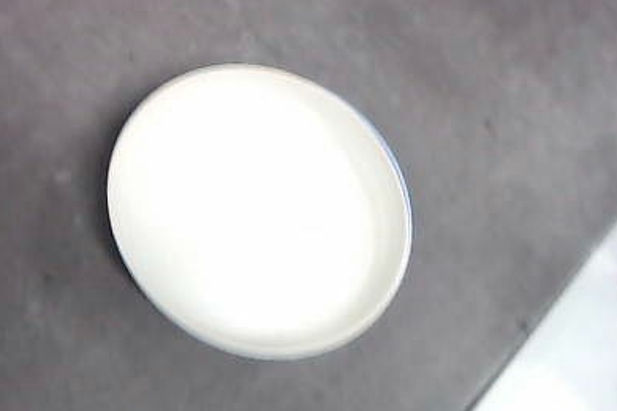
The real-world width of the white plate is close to 8 inches.
